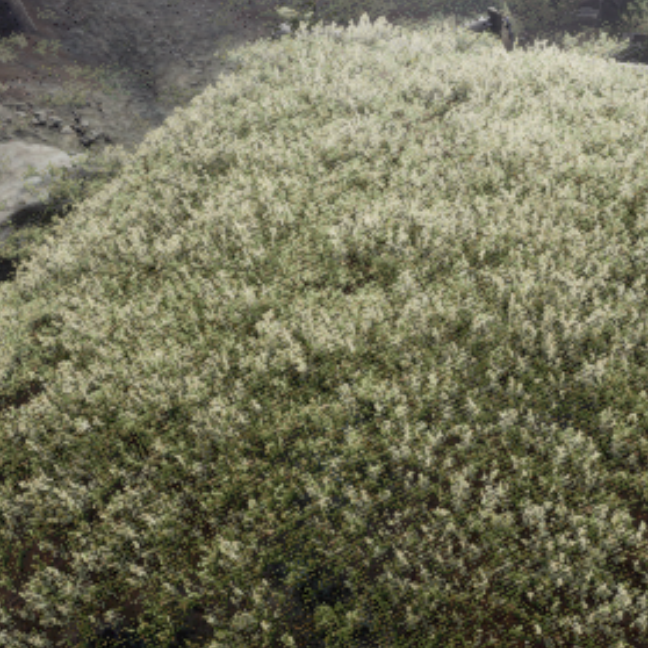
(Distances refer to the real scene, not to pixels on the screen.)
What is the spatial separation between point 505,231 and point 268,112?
8.68 ft

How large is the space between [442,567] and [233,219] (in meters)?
2.66

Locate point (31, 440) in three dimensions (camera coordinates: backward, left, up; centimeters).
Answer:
(-484, 188, -71)

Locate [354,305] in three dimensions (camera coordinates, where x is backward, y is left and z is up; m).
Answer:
(-4.63, -0.17, 0.14)

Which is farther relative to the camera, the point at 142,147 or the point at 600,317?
the point at 142,147

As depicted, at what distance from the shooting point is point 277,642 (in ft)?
12.7

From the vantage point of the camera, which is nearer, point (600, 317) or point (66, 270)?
point (600, 317)

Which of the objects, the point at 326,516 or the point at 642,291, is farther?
the point at 642,291

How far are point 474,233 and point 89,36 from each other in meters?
12.5

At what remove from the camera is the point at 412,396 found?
428 centimetres

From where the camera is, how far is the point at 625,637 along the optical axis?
11.7 feet

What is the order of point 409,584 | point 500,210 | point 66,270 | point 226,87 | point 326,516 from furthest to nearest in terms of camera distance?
point 226,87
point 66,270
point 500,210
point 326,516
point 409,584

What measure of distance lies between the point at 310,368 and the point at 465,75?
3.16m

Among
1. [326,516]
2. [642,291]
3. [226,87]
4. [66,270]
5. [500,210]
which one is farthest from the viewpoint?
[226,87]

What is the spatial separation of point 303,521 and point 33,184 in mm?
5614

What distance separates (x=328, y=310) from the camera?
483 cm

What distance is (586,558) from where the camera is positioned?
3.64m

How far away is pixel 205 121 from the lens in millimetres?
6600

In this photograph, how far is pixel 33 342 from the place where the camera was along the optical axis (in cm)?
540

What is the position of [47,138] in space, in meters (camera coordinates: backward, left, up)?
(-10.04, 3.98, 2.65)

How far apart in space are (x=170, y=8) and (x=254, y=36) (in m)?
2.65

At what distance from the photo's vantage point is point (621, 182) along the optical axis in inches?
193

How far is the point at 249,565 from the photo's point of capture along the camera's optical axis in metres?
3.97
